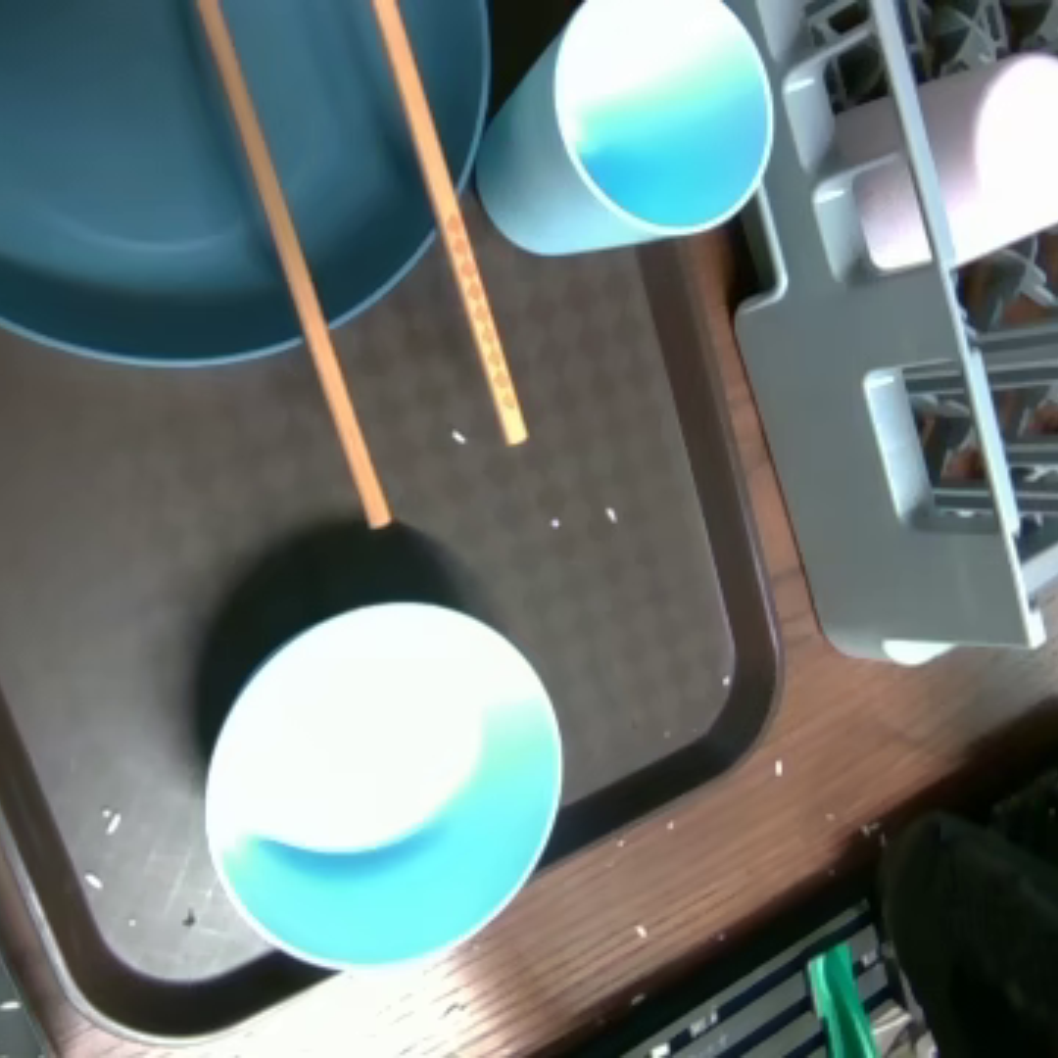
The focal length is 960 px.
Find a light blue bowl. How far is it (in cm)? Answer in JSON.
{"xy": [354, 909], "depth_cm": 32.9}
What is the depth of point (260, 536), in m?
0.332
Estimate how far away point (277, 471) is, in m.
0.332
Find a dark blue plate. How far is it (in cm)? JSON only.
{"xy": [7, 127], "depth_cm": 29.3}
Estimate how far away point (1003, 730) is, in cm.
47.4
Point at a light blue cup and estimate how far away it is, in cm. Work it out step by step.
Pixel: (412, 674)
Opposite edges: (383, 606), (383, 965)
Size in pixels = 965 - 606 = 359 px
Real size: about 11.9 cm
Distance = focal length * real size / size in pixels = 960 * 11.9 / 359 = 31.8 cm
